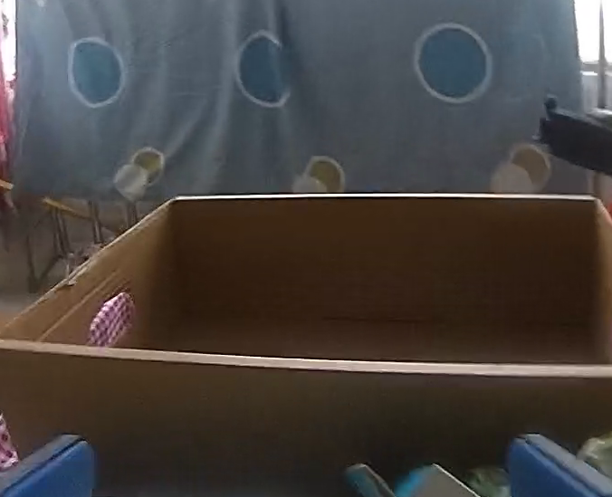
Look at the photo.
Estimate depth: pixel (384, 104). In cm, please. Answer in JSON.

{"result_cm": 186}

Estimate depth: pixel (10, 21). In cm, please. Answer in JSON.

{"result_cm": 207}

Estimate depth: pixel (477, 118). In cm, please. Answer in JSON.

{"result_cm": 181}

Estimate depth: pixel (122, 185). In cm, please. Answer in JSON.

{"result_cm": 210}

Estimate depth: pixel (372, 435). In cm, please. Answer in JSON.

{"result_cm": 31}

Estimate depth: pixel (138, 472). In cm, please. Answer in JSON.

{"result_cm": 35}

